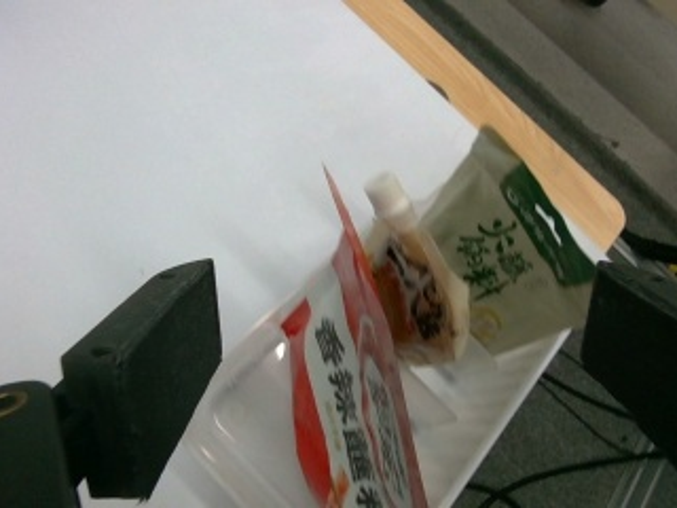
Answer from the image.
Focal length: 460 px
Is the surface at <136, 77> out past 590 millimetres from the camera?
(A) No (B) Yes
A

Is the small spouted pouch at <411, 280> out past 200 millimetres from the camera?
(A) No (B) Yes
B

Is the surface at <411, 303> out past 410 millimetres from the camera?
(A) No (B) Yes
A

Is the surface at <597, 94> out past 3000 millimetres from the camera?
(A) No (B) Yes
A

